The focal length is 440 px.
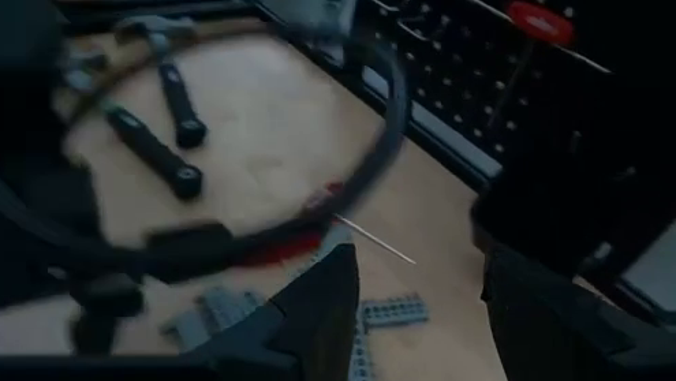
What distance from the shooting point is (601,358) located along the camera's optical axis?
0.06m

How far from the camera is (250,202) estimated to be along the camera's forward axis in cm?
45.1

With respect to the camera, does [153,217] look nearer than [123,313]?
No

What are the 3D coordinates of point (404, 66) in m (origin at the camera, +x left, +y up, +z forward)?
(-0.087, 0.160, 0.567)

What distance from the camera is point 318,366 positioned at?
7.0 cm

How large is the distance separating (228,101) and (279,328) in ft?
1.77

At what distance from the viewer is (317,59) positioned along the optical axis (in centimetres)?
67.8

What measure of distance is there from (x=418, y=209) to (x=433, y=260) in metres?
0.07

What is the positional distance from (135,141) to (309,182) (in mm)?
179

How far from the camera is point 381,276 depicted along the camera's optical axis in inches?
15.96

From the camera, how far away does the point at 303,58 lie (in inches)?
27.24

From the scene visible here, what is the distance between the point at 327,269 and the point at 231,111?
501 mm

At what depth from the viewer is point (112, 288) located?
202 mm

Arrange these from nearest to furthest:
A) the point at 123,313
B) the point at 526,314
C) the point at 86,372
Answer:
the point at 86,372 < the point at 526,314 < the point at 123,313

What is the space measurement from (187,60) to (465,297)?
0.48 m

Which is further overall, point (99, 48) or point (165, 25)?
point (165, 25)

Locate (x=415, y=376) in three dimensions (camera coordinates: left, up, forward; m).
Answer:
(-0.060, -0.143, 0.340)

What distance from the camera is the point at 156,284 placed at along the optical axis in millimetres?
370

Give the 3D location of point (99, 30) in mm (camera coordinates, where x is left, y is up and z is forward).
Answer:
(328, 221, 640)

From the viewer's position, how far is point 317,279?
0.278 ft

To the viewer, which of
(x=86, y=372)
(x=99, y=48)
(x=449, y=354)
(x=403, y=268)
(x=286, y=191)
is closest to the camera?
(x=86, y=372)

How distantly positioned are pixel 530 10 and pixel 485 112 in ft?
0.42
